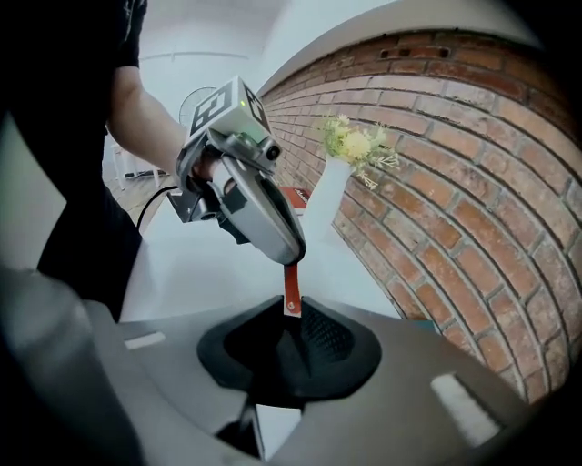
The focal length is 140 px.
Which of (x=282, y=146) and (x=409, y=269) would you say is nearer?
(x=409, y=269)

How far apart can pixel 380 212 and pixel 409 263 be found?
151 mm

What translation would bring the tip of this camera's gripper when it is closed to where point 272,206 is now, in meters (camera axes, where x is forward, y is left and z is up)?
(0.020, 0.014, 0.076)

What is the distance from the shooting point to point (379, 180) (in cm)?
32.7

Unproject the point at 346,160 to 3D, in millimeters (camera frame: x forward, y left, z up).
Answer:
(276, -115, 157)

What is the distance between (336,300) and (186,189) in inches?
13.21

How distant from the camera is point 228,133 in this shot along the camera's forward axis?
0.115 meters

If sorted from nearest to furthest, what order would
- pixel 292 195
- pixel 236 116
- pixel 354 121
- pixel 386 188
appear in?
pixel 236 116
pixel 386 188
pixel 354 121
pixel 292 195

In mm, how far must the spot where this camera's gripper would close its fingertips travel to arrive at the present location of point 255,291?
180

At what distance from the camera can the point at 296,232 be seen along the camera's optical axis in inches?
5.68

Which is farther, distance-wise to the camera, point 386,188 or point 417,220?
point 386,188

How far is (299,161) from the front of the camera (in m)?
0.714

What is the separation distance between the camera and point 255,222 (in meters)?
0.117

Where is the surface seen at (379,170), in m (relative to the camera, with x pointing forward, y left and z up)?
(0.322, -0.232, 0.165)

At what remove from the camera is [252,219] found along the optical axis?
4.61 inches

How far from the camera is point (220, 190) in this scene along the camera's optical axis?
0.404 feet

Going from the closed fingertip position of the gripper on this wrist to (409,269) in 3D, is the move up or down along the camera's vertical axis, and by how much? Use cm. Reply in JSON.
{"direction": "down", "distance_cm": 4.0}

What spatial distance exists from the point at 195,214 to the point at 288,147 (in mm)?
876

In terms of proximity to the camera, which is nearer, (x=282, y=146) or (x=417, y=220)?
(x=417, y=220)

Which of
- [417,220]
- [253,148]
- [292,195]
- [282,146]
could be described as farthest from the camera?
[282,146]

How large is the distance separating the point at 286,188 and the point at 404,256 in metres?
0.489

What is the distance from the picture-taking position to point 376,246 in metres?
0.349

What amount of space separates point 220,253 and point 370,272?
413mm

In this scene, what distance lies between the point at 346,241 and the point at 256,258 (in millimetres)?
304

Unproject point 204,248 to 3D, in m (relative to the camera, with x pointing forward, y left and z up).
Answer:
(0.295, 0.218, -0.041)

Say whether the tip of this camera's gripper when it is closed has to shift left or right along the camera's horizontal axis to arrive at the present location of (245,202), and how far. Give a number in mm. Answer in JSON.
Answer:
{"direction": "left", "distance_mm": 36}

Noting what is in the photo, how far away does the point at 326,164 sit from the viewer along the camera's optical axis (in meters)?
0.324
